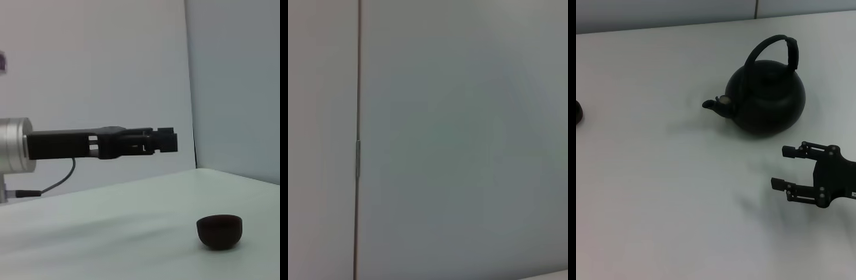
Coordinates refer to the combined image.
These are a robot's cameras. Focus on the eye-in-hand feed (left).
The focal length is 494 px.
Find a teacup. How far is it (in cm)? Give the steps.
Location: (219, 232)
Edges: (197, 232), (241, 232)
Apparent size = 241 - 197 = 44 px
Actual size ~ 4.8 cm
Distance = focal length * actual size / apparent size = 494 * 4.8 / 44 = 53.9 cm
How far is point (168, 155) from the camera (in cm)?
94.5
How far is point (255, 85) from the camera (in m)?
0.809
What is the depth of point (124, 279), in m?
0.483
